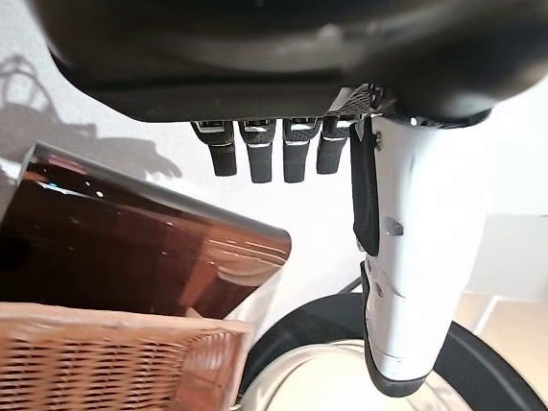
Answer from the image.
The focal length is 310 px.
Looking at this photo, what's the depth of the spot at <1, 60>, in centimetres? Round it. 39
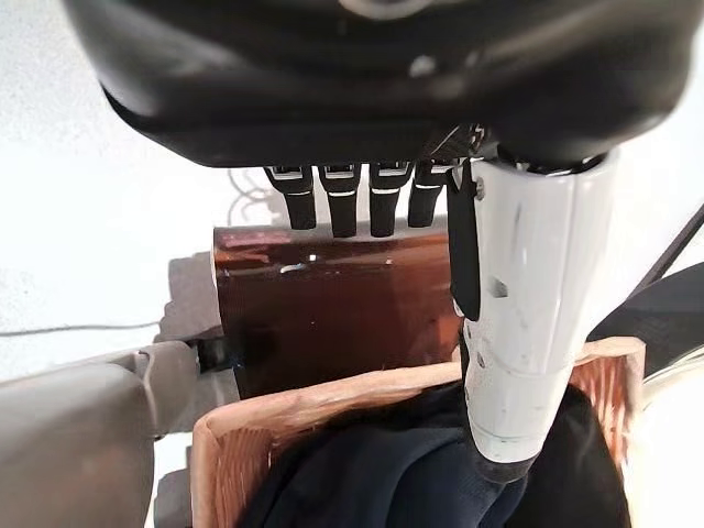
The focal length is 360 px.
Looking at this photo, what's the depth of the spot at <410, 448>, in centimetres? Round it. 17
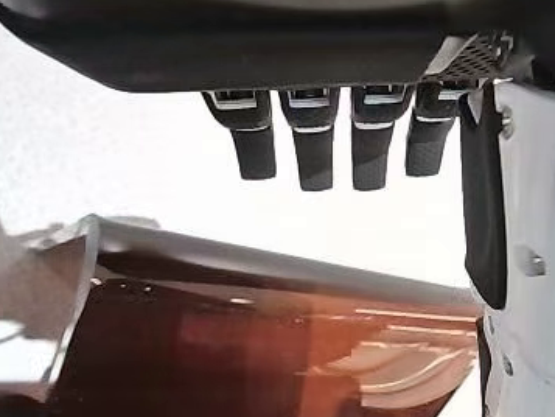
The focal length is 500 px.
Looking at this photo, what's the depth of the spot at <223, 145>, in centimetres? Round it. 54
